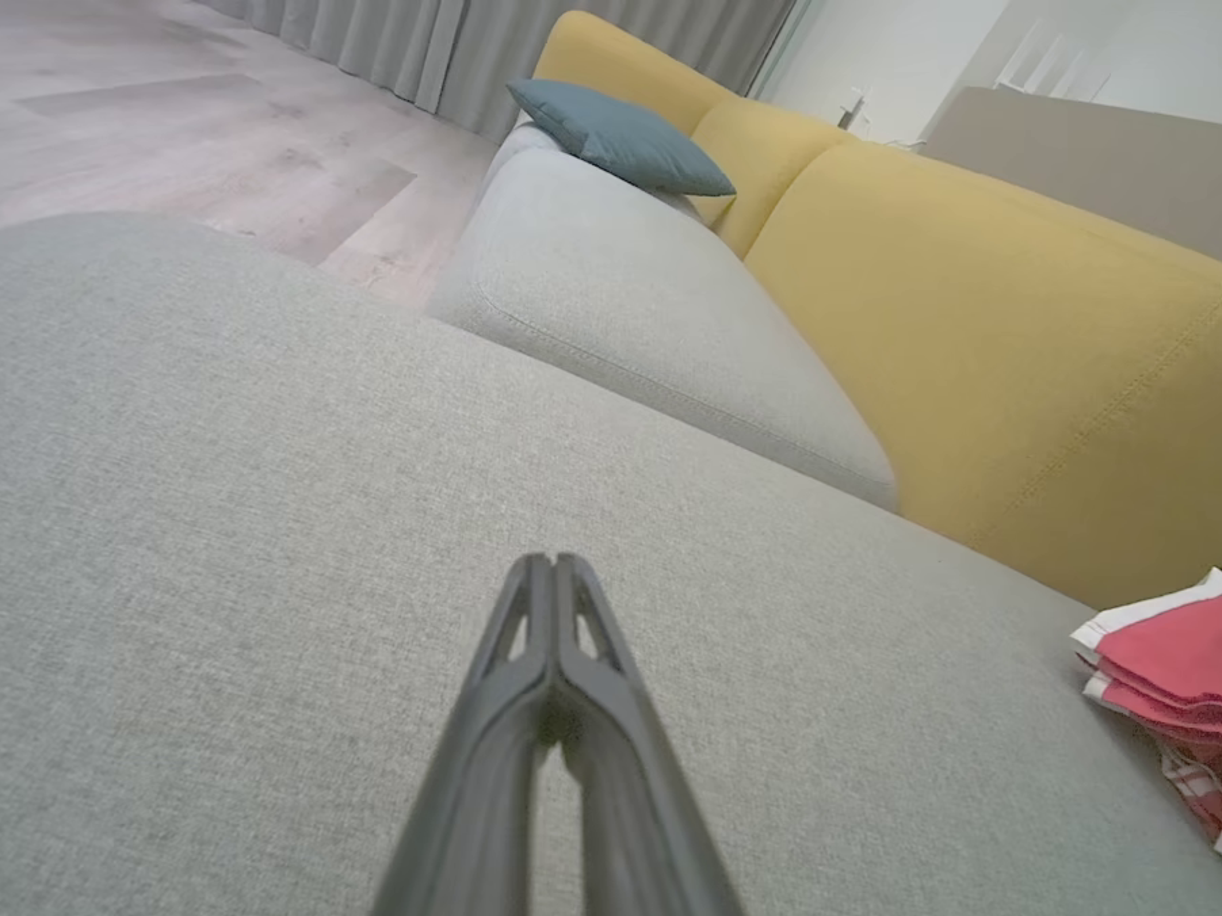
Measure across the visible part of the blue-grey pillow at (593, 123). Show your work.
Physical size ≈ 65.4 cm
Edge pixels: (509, 82), (733, 191)
Apparent size = √((733 - 509)² + (191 - 82)²) = 249 px
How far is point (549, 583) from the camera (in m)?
0.095
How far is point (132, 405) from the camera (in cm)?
25.5
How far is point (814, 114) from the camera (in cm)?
232.9
